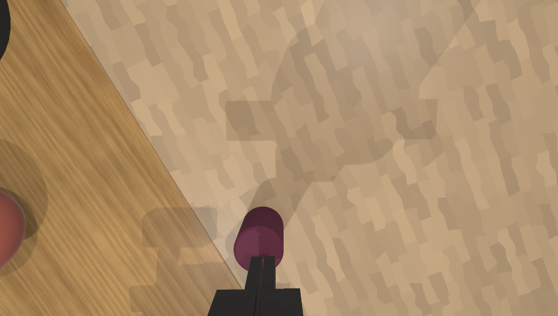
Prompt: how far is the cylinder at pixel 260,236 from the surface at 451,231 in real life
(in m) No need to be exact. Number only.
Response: 0.15

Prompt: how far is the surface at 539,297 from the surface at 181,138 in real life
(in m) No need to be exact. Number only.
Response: 0.30

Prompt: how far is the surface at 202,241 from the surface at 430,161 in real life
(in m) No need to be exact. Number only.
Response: 0.18

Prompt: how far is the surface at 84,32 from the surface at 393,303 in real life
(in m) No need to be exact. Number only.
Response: 0.30

